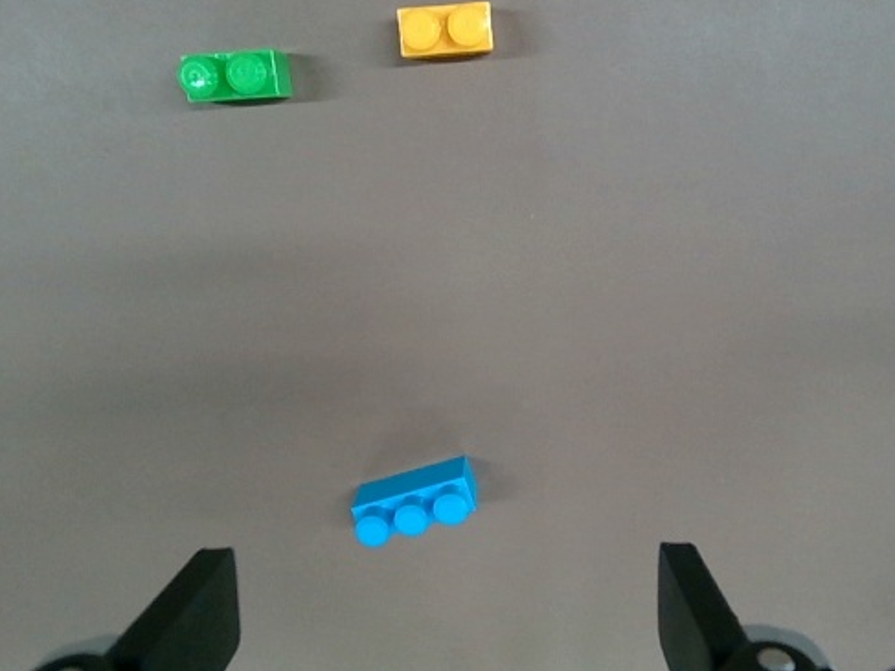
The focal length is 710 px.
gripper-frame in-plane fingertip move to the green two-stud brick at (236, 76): Left 164 mm, up 176 mm
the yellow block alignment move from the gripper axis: Left 26 mm, up 206 mm
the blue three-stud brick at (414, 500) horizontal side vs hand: Left
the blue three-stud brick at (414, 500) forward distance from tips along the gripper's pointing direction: 382 mm
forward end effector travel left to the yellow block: 332 mm
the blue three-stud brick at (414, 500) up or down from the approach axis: Down
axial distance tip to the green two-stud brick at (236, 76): 325 mm
